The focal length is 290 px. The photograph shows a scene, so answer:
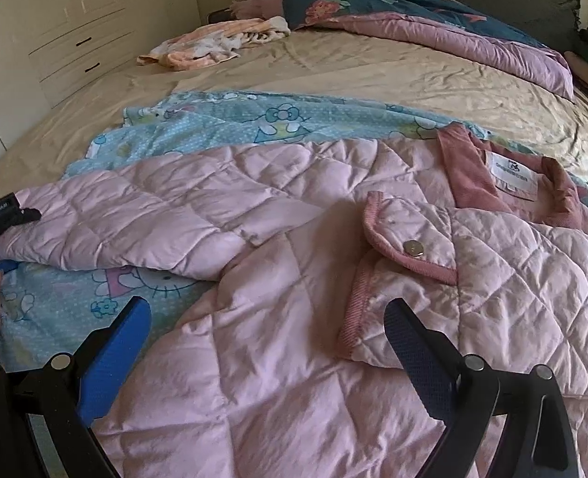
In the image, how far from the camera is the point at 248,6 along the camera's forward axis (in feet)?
3.65

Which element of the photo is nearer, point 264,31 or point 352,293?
point 352,293

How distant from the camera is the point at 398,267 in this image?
196 mm

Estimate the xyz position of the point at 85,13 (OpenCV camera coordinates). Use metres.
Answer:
(-1.315, -1.442, 1.057)

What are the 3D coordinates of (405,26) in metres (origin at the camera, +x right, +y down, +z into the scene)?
(0.410, -0.721, 0.750)

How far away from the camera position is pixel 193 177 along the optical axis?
0.942 ft

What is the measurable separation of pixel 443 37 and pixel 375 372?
1060mm

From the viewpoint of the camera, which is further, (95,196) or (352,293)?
(95,196)

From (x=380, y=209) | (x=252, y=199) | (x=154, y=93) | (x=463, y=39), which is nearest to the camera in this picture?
(x=380, y=209)

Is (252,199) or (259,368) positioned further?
(252,199)

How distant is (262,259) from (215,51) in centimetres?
77.4

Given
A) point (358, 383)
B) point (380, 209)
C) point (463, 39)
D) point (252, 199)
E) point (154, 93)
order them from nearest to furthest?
point (358, 383)
point (380, 209)
point (252, 199)
point (154, 93)
point (463, 39)

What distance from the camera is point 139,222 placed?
0.23m

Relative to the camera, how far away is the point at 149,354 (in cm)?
17.3

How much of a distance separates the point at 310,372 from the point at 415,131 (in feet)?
1.10

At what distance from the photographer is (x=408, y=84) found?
0.53m

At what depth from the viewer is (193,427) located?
14.2 centimetres

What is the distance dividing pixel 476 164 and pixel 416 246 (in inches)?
6.66

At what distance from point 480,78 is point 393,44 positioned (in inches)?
13.07

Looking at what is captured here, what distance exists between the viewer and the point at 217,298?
0.21 meters

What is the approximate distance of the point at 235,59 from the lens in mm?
697

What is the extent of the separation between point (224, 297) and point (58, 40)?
2019mm

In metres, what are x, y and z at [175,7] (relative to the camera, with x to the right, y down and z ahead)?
(-0.934, -1.904, 1.670)
